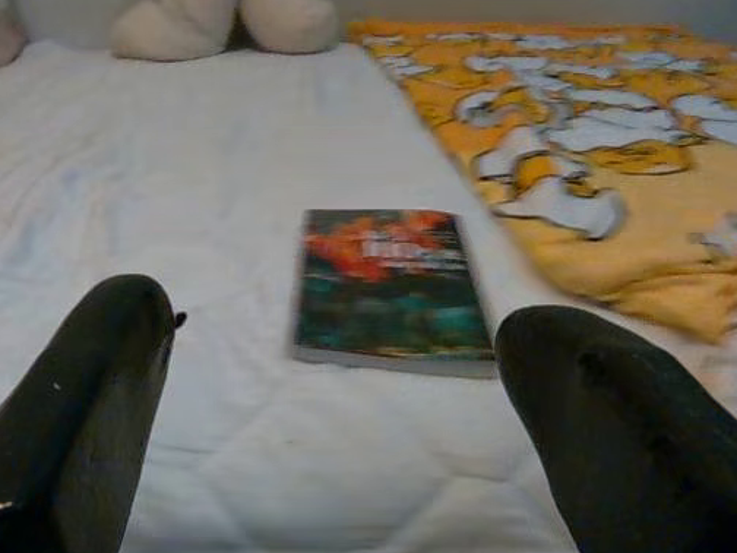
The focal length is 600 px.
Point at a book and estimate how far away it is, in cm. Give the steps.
Position in the image: (385, 286)
Opposite edges: (299, 283), (479, 295)
Size in pixels = √((479 − 299)² + (295 − 283)²) = 180 px
Real size ≈ 13.4 cm
Distance = focal length × real size ÷ size in pixels = 600 × 13.4 ÷ 180 = 44.7 cm
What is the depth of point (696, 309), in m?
0.399
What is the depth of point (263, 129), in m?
0.805
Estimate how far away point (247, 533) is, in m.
0.338
